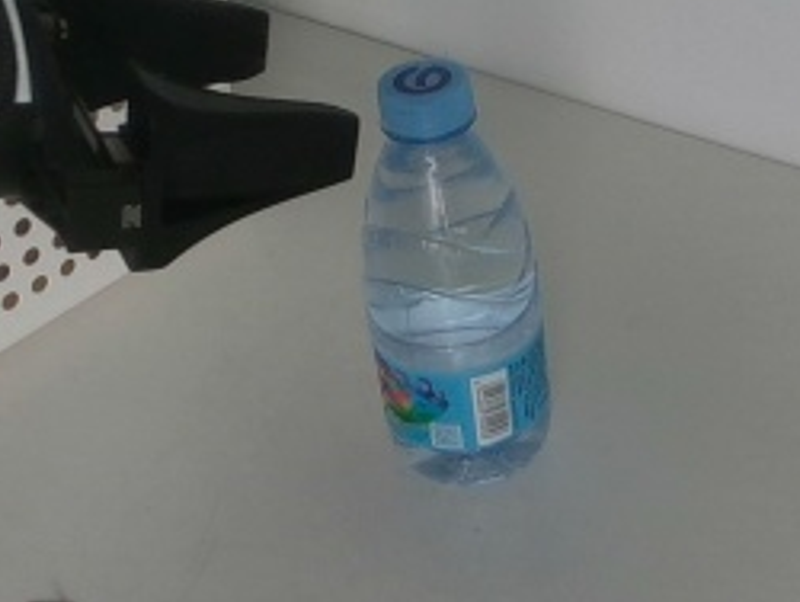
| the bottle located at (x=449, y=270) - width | 6.0 cm. |
